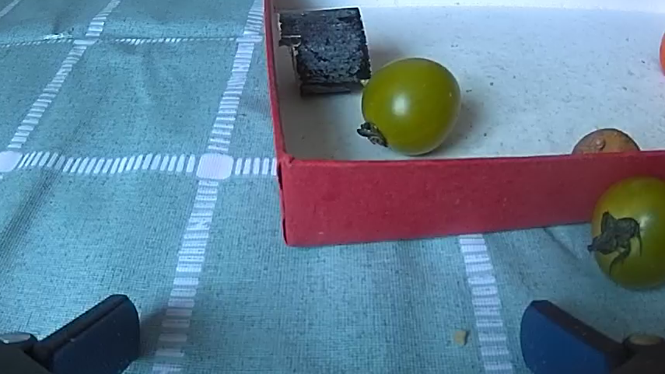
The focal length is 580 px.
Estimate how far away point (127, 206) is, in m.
0.195
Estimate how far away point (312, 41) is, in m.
0.223
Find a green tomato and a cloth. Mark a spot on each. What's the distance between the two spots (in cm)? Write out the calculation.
Green tomato: at (410, 101), depth ≈ 19.7 cm
Cloth: at (17, 158), depth ≈ 21.5 cm
Offset in the image plane ≈ 15.8 cm
Depth offset = 21.5 − 19.7 = 1.8 cm
Total distance = √(offset in the image plane² + depth offset²) = √(15.8² + 1.8²) = 15.9 cm
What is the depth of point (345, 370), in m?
0.146
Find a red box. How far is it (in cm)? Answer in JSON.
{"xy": [565, 35], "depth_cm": 30.2}
